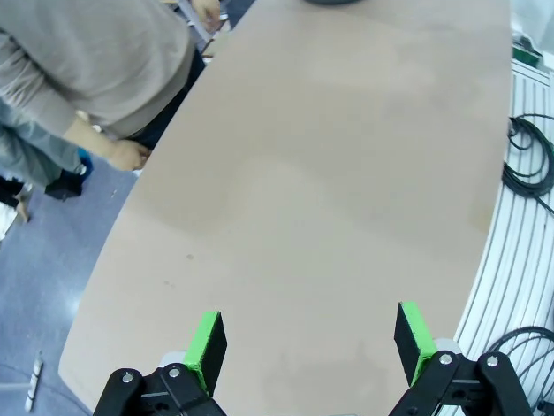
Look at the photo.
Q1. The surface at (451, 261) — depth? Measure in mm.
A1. That's 388 millimeters.

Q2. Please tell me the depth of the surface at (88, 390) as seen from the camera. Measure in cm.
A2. About 45.7 centimeters from the camera.

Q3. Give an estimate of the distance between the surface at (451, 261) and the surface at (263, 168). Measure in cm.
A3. approx 31.4 centimeters

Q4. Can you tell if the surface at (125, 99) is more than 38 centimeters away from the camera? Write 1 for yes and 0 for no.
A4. 1

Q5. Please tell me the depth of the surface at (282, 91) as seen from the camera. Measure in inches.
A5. Somewhere near 21.4 inches.

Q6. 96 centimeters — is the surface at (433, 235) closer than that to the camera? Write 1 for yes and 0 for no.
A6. 1

